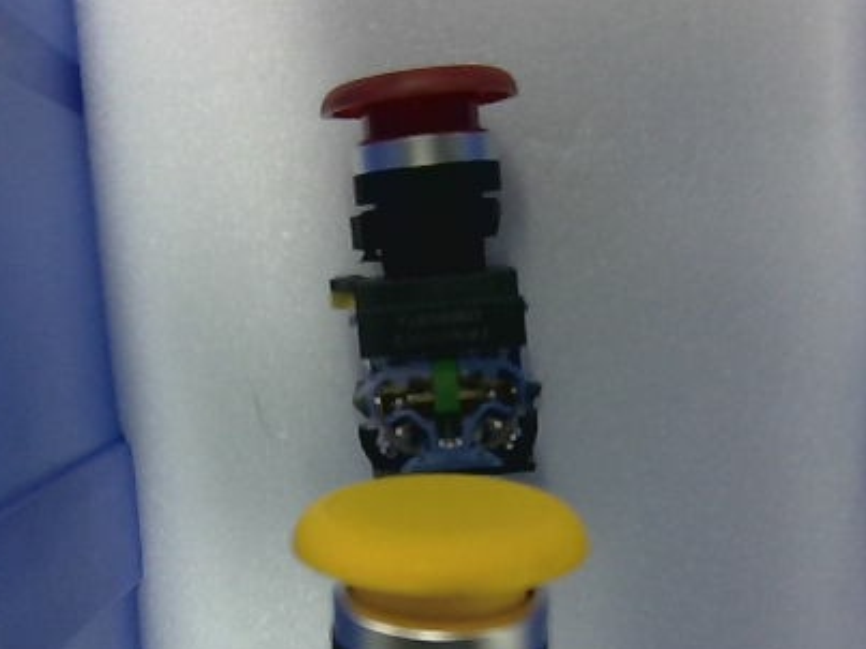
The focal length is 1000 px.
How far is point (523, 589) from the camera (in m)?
0.137
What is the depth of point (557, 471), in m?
0.226
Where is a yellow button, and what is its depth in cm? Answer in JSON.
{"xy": [398, 534], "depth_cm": 14.0}
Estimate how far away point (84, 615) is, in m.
0.193
